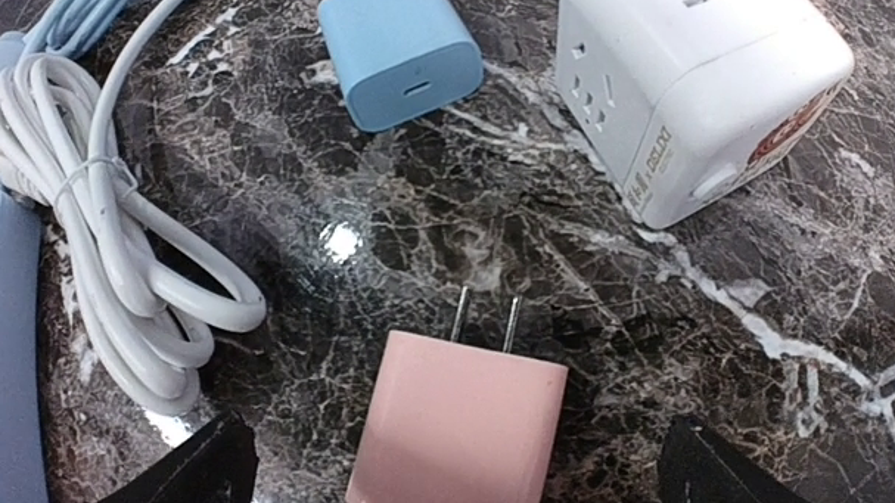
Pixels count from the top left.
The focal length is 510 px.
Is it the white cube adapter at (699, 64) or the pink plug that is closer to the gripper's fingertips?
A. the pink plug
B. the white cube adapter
A
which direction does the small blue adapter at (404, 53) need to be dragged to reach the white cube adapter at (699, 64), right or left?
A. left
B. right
B
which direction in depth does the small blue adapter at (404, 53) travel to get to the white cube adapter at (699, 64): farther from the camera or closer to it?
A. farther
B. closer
B
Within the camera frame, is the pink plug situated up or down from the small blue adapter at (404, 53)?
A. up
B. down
B
